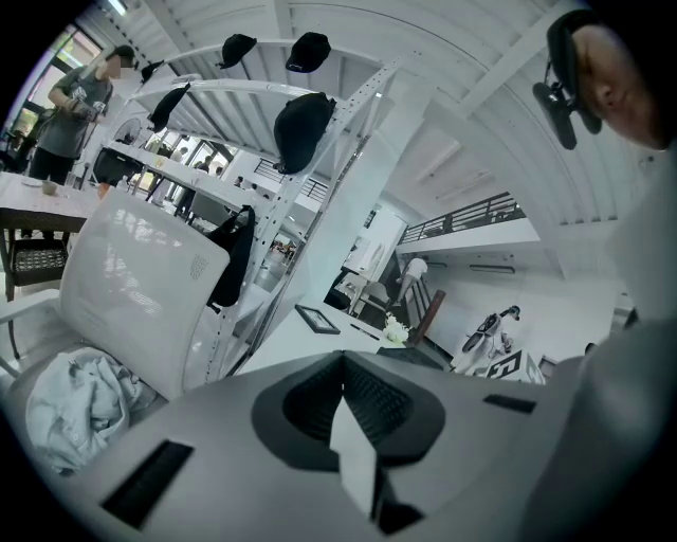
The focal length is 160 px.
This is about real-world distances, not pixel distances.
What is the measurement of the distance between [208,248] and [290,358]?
0.283 m

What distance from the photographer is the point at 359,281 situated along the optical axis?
9.237 ft

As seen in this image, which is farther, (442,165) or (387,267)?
(442,165)

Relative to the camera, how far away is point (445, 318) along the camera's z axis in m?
3.428

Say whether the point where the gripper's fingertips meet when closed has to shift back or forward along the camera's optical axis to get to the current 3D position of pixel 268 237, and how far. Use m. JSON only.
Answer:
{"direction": "forward", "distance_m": 0.272}

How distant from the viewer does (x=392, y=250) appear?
2849mm

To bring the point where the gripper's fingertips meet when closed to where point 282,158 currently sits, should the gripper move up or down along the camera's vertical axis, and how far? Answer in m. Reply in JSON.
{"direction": "up", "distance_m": 0.348}

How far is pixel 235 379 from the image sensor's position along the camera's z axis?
62 millimetres

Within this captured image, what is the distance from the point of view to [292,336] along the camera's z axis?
372 millimetres

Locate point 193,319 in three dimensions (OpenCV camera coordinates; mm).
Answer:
(-270, 88, 230)

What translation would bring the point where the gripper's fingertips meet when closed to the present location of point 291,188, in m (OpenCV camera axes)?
(-0.128, -0.269, 0.266)

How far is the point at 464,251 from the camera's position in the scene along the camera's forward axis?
2.907 m

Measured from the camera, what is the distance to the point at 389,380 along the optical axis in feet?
0.222

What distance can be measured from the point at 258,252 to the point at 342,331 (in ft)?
1.285

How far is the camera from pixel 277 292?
84.7cm

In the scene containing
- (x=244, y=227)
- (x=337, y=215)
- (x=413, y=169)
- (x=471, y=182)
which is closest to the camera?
(x=244, y=227)

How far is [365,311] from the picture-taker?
2823 mm

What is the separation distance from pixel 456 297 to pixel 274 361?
4.410 metres

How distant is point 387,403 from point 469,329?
401.8cm

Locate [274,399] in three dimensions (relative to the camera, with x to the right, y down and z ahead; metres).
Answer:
(-0.026, 0.051, 0.052)

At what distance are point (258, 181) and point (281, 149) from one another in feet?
20.676

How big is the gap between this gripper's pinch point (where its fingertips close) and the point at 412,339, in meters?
3.518

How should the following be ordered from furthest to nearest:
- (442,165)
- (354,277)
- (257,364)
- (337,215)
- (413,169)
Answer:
(413,169), (442,165), (354,277), (337,215), (257,364)

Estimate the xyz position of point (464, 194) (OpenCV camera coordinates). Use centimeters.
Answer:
(400.3, -246.9, 395.5)

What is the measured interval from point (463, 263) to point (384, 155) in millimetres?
3993

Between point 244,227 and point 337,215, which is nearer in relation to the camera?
point 244,227

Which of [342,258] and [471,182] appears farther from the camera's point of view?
[471,182]
